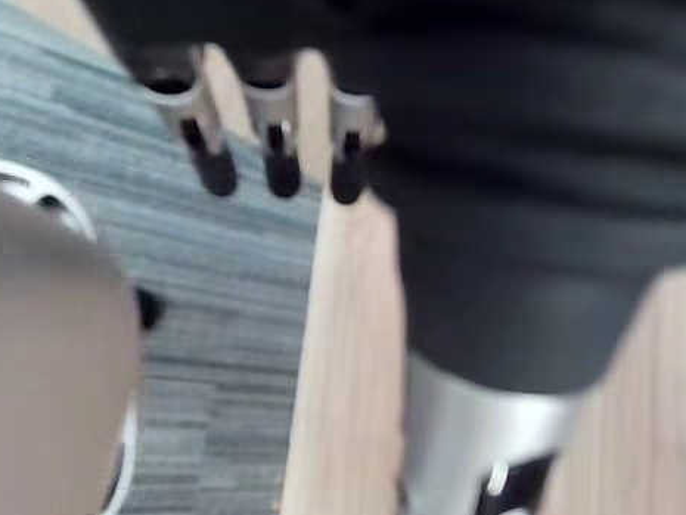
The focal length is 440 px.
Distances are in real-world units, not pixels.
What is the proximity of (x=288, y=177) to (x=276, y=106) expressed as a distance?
64mm

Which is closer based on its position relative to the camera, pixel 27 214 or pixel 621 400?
pixel 27 214

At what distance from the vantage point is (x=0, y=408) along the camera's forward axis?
10.9 centimetres

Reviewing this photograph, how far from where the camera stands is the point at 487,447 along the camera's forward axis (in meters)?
0.090

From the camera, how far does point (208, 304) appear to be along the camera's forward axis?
0.599m

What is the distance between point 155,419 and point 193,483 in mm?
96

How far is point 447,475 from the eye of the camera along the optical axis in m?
0.091

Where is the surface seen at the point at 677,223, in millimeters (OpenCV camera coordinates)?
(41, -4, 55)

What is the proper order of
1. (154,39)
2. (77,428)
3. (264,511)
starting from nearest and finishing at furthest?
(154,39) < (77,428) < (264,511)

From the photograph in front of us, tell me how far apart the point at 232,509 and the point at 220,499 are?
22 millimetres

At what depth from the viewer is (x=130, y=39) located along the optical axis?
0.079 m

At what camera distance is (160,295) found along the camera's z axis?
574 millimetres

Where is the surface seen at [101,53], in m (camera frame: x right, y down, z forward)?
(-0.299, -0.250, 0.574)

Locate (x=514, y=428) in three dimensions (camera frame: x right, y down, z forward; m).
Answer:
(0.036, 0.036, 0.091)

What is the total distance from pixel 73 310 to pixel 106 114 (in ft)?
1.782

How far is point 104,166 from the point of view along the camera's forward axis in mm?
575

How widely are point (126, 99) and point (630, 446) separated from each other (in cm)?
65.3

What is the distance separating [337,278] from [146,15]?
0.552m

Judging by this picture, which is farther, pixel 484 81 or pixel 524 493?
pixel 524 493

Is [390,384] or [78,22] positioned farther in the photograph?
[390,384]

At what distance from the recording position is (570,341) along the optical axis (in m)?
0.078

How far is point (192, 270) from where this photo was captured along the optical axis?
1.964 ft

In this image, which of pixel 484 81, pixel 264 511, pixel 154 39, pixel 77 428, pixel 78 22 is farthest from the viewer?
pixel 264 511
